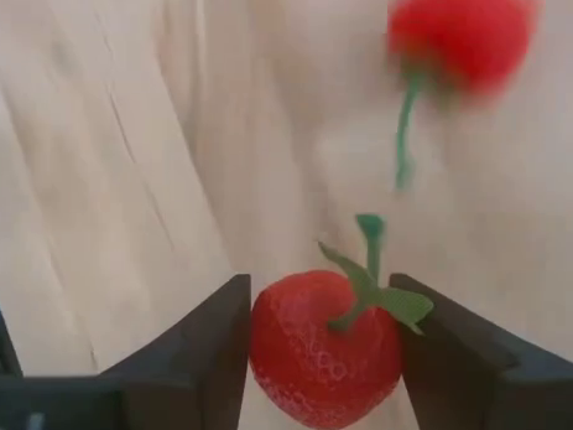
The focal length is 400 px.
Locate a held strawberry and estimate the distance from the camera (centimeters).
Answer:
(324,347), 8.9 centimeters

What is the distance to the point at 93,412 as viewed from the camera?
3.4 centimetres

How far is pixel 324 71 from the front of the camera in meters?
0.15

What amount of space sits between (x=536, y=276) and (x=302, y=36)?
12.1 cm

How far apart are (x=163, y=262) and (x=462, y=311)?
0.14 meters

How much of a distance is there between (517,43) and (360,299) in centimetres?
8.4

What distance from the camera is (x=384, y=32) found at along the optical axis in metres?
0.14

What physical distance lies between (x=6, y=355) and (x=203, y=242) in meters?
0.15

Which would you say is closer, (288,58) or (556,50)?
(556,50)

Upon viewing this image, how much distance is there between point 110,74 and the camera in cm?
18.4

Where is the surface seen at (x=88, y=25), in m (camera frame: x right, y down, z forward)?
(-0.092, -0.088, 0.185)

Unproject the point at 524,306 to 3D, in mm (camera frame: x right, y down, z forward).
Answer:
(83, 32, 140)

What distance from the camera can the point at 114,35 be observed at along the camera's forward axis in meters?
0.18

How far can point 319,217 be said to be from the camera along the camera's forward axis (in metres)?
0.16

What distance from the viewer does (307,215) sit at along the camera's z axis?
161 millimetres

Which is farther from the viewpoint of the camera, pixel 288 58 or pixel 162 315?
pixel 162 315

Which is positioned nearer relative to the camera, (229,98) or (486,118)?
(486,118)

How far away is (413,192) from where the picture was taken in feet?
0.48
